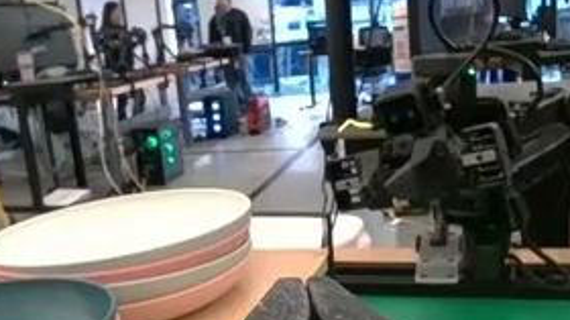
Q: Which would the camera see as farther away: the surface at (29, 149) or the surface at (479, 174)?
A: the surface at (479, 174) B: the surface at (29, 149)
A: B
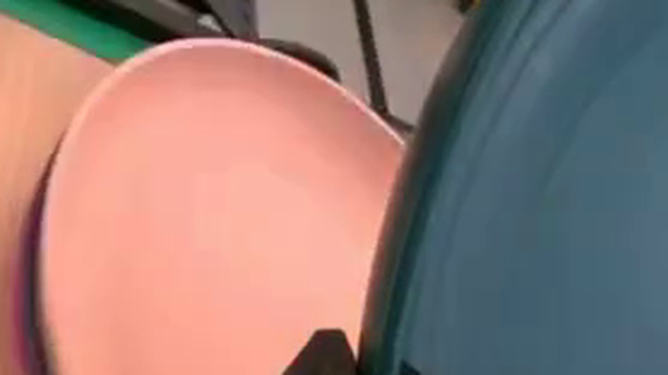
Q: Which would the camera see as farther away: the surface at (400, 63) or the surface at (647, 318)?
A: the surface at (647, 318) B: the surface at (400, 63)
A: B
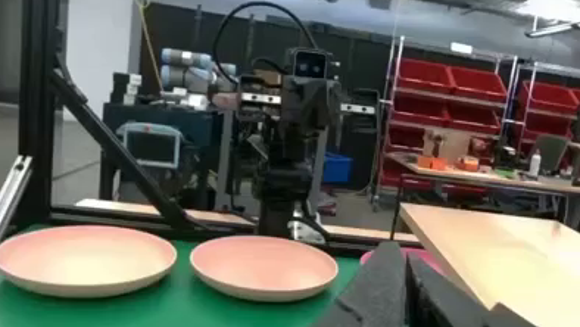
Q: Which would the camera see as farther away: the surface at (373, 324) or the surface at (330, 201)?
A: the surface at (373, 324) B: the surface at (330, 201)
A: B
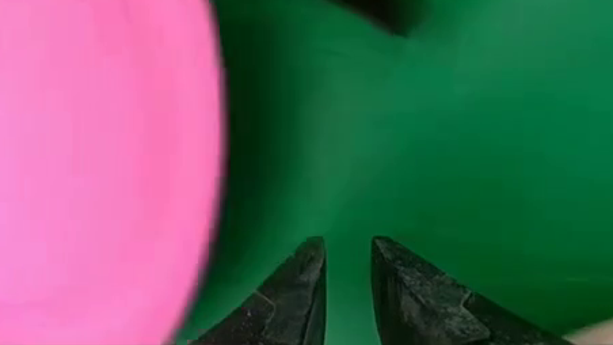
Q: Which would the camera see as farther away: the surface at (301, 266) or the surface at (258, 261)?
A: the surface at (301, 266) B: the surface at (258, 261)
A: B
